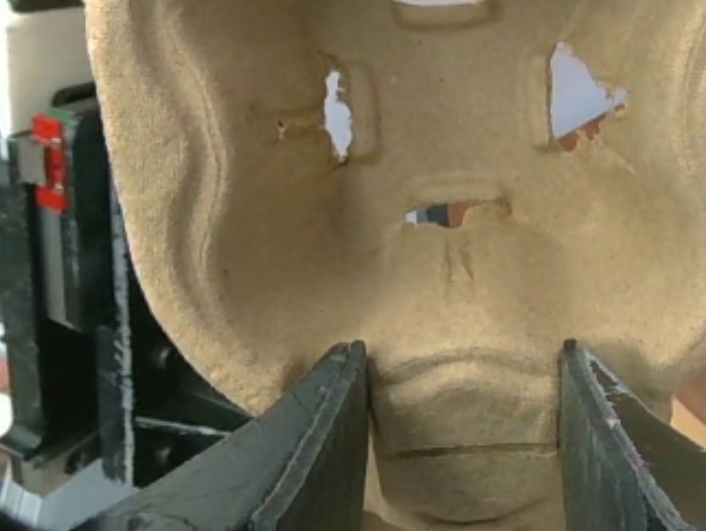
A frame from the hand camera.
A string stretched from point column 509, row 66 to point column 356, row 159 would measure 3.3 centimeters.
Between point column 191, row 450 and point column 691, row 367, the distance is 13.3 centimeters.
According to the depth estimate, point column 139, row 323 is 20.8 centimeters from the camera.
